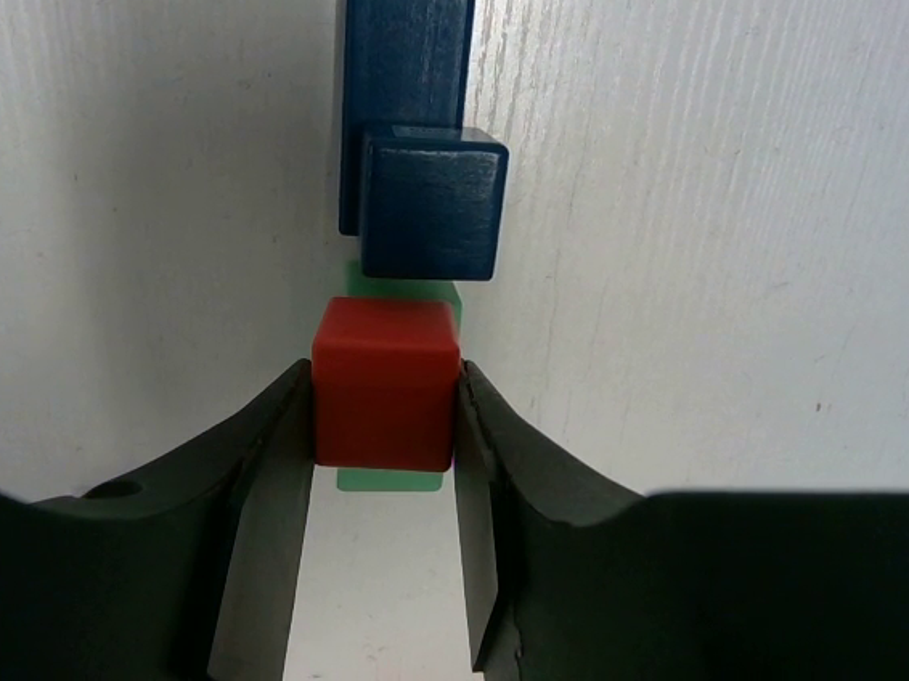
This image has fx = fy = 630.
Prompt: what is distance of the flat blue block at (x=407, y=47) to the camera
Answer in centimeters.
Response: 14.7 centimeters

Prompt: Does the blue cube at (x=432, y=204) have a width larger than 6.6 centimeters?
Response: no

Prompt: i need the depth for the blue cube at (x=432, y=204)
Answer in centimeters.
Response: 13.1 centimeters

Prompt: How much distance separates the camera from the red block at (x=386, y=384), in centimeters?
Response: 13.3 centimeters

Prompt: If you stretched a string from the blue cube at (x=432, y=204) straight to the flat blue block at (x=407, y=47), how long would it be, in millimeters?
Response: 43 millimeters

